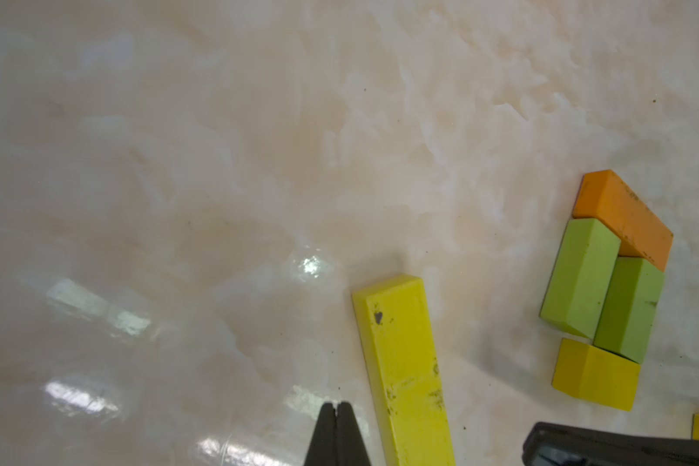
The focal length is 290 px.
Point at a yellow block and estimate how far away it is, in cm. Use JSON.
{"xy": [595, 376], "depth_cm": 17.3}
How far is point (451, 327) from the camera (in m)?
0.15
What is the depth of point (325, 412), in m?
0.09
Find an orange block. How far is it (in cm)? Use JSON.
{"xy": [607, 200], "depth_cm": 17.1}
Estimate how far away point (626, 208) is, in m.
0.18
